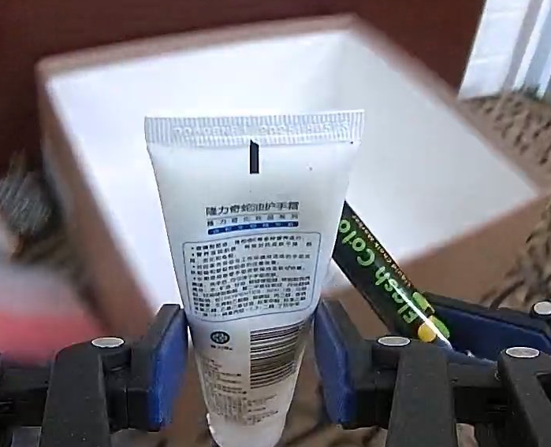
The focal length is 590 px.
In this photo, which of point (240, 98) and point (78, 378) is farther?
point (240, 98)

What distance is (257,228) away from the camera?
0.120 metres

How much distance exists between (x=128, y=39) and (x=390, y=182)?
278 millimetres

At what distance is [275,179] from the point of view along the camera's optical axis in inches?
4.44

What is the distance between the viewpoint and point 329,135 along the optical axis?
0.108m

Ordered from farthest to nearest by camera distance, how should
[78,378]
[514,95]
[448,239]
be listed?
1. [514,95]
2. [448,239]
3. [78,378]

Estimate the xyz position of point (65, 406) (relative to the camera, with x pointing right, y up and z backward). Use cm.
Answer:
(-3.0, -2.7, -8.0)

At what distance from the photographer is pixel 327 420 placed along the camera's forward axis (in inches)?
14.61

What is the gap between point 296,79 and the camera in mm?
557

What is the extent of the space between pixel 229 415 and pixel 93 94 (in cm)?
35.8

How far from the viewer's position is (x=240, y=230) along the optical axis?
12.0 cm

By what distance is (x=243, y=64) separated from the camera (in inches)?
20.15

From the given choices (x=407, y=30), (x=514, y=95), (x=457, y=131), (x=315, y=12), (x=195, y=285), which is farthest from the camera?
(x=514, y=95)

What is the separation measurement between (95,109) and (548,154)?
51.8 cm

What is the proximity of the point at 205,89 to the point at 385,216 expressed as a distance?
197 mm

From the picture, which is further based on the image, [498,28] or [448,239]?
[498,28]

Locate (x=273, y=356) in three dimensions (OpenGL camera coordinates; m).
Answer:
(0.000, -0.033, -0.143)

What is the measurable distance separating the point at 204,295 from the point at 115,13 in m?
0.361

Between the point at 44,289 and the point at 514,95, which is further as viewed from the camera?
the point at 514,95

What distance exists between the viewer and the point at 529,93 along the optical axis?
0.773 meters

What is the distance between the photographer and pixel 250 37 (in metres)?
0.495

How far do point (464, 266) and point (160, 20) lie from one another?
30.1 cm

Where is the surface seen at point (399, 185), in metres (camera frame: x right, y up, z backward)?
(0.119, 0.036, -0.557)
